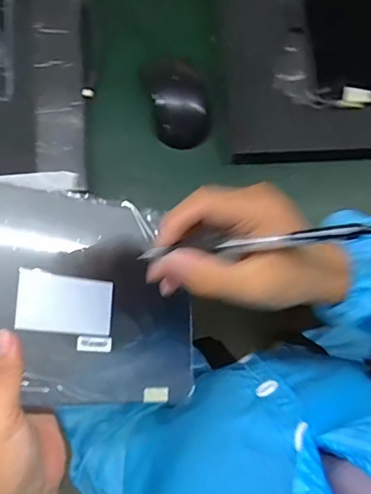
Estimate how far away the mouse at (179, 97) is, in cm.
50.5
